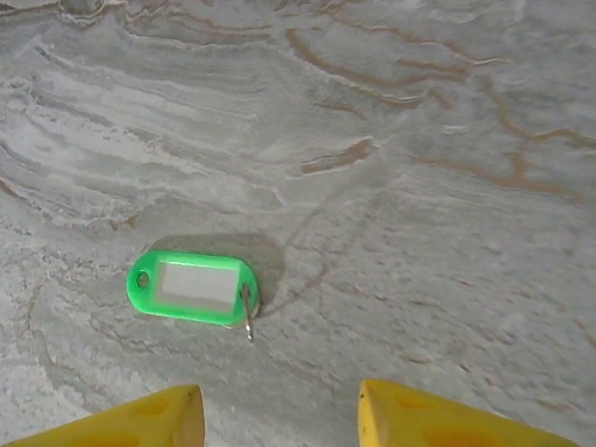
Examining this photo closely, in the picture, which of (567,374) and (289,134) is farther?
(289,134)

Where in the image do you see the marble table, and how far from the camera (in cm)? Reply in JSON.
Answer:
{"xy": [461, 128], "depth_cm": 14.0}

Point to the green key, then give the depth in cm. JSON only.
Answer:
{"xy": [194, 286], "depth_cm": 15.0}

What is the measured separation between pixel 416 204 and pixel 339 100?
4.2 cm

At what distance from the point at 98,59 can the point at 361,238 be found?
125 mm

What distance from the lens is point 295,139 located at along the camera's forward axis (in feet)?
0.498

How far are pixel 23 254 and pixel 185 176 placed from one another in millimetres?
75

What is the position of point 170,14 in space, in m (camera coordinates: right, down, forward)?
(-0.049, -0.079, 0.171)

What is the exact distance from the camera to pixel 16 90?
0.608 feet

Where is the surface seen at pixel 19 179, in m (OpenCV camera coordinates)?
(-0.113, -0.018, 0.178)

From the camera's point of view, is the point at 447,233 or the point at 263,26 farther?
the point at 263,26

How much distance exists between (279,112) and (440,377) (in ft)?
0.319

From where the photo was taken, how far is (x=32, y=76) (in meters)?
0.184

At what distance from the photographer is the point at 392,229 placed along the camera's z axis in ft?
0.459

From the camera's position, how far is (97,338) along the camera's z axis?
159 mm

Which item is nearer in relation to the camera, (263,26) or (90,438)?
(90,438)

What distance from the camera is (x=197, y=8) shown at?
0.169m

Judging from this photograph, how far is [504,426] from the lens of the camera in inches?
2.82

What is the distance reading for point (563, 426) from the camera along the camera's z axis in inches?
4.79
